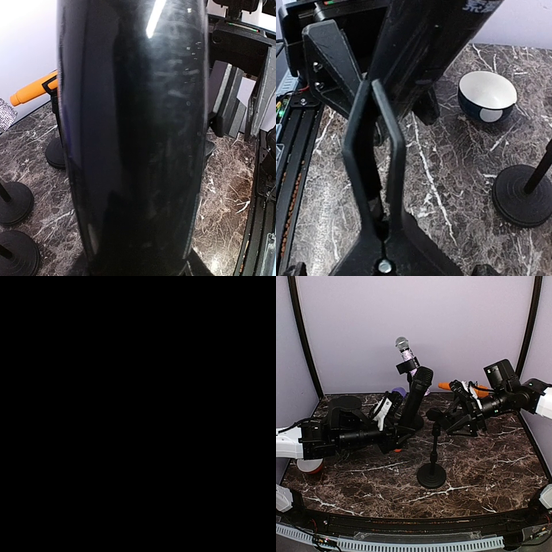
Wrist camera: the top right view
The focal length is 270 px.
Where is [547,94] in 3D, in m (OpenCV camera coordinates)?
(0.316, -0.101, 0.591)

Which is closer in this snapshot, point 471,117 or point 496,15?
point 471,117

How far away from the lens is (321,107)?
54.2cm

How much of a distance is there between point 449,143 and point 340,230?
241 millimetres

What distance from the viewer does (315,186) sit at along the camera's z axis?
425 millimetres

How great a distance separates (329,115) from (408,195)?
234 millimetres

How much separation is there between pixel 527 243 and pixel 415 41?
382 millimetres

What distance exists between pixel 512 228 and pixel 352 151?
388mm

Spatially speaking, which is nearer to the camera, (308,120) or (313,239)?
(313,239)

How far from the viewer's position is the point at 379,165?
1.490ft

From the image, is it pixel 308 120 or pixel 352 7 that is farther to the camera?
pixel 308 120

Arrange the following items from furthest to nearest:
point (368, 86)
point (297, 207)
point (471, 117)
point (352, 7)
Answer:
point (471, 117)
point (297, 207)
point (352, 7)
point (368, 86)

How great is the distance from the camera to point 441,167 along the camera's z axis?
0.459m

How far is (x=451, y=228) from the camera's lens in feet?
1.278

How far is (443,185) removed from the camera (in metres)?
0.436

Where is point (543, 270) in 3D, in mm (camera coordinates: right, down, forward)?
(196, 194, 345)

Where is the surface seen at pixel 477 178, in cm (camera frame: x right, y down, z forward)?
(10.5, 6.7, 44.5)

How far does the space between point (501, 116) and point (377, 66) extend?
0.401 m

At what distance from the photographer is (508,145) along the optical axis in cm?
49.1

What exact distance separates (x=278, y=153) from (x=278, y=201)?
0.099m

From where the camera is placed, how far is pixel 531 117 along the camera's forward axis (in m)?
0.543

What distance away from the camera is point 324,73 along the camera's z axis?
0.549 feet

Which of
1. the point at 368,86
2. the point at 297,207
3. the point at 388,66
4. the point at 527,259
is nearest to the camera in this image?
the point at 368,86
